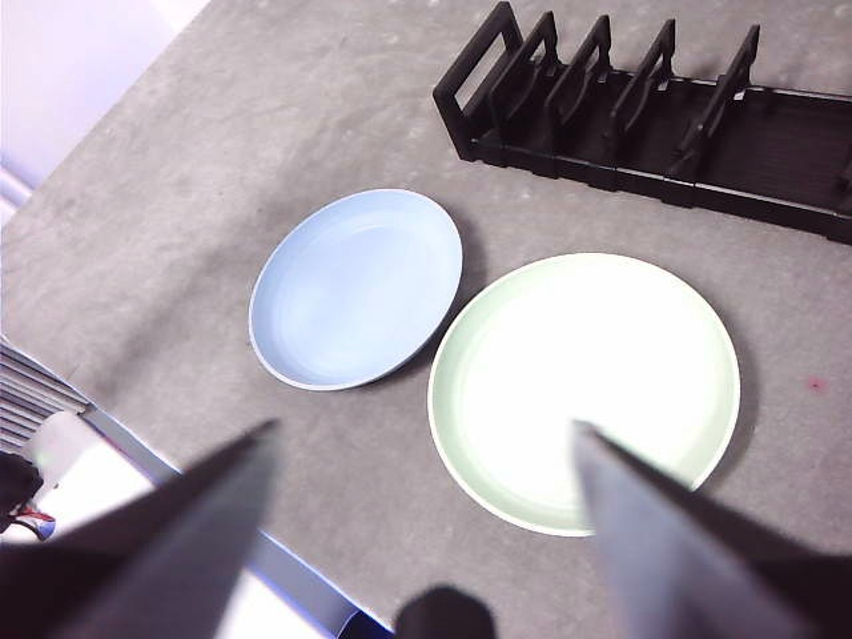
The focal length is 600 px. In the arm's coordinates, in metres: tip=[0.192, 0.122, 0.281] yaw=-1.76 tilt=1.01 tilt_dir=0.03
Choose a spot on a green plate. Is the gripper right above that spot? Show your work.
Green plate: pixel (585, 386)
Where the gripper would land: (582, 620)
Gap right in the picture ≈ 0.022 m
Gap up in the picture ≈ 0.143 m
Picture right, in the arm's axes = (cos(yaw), sin(yaw)) = (cos(-1.76), sin(-1.76)) = (-0.188, -0.982)
Picture up, in the arm's axes = (-sin(yaw), cos(yaw)) = (0.982, -0.188)
Move = gap right * picture right + gap up * picture up = 0.022 * (-0.188, -0.982) + 0.143 * (0.982, -0.188) = (0.136, -0.048) m
Goal = tip + move = (0.192, 0.122) + (0.136, -0.048) = (0.328, 0.074) m
Length of the move = sqrt(0.136^2 + (-0.048)^2) = 0.144 m
Lined up (within 0.02 m)? 0.144 >= 0.02, so no
